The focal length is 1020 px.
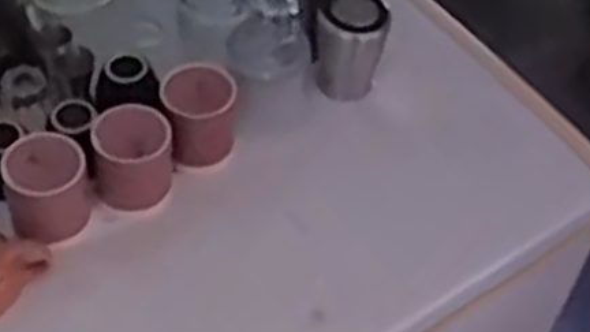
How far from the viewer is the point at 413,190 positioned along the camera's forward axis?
103.5cm

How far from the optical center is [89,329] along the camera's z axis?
87.6cm

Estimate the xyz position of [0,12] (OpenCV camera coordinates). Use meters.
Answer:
(-0.274, -0.142, 0.957)

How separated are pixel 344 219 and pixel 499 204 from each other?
0.162 m

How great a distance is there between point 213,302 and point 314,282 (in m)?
0.091

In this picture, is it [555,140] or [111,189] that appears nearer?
[111,189]

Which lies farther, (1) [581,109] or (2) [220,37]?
(1) [581,109]

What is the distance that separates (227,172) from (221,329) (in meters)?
0.150

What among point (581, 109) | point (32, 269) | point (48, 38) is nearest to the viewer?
point (32, 269)

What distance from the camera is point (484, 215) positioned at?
1.028m

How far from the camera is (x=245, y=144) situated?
96.9cm

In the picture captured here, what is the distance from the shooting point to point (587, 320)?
174.4 centimetres

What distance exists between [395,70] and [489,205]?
0.170 m

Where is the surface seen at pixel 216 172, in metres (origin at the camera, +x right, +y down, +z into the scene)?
(-0.073, 0.006, 0.950)

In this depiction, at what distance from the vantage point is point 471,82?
1077 mm

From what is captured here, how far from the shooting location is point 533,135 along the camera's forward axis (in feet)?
3.496

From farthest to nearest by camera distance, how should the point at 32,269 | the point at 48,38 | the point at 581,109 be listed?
the point at 581,109 → the point at 48,38 → the point at 32,269

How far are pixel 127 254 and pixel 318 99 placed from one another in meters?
0.261

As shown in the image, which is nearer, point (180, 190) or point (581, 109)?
point (180, 190)

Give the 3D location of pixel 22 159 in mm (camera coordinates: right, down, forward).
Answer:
(-235, -6, 889)

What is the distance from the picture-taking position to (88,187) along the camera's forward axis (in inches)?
36.23

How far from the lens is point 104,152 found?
0.878 metres

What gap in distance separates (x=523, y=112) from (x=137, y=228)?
0.429 m
